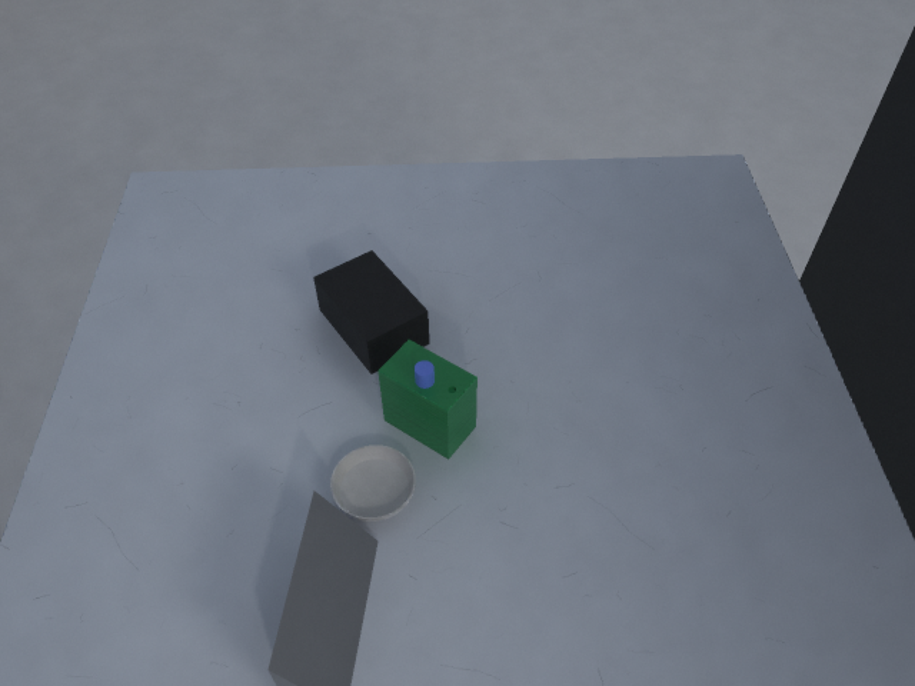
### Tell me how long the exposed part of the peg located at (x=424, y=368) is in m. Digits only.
0.015

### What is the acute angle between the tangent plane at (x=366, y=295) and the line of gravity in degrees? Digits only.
90

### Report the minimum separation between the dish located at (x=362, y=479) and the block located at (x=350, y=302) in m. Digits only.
0.085

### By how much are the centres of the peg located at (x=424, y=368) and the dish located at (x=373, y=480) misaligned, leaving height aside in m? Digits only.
0.071

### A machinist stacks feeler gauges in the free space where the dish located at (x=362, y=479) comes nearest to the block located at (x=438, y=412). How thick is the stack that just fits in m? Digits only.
0.024

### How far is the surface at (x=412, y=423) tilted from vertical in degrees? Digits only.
0

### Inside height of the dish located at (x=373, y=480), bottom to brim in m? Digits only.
0.012

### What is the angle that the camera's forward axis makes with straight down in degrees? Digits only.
40

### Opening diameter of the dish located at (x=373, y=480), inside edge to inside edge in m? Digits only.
0.064

